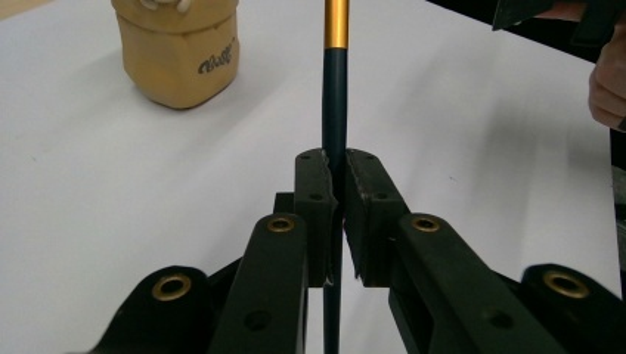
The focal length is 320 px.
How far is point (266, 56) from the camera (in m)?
0.292
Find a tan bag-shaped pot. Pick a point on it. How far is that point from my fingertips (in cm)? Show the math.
Where the fingertips would meet: at (340, 198), depth ≈ 11.4 cm
Tan bag-shaped pot: at (180, 56), depth ≈ 20.3 cm
Forward = object depth - fingertip depth = 20.3 - 11.4 = 8.9 cm
Right of the fingertips ≈ -9.4 cm
Down from the fingertips ≈ -8.4 cm
Distance = sqrt(forward^2 + right^2 + down^2) = sqrt(8.9^2 + (-9.4)^2 + (-8.4)^2) = 15.4 cm
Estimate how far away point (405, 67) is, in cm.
32.0
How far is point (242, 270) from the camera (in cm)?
6.1
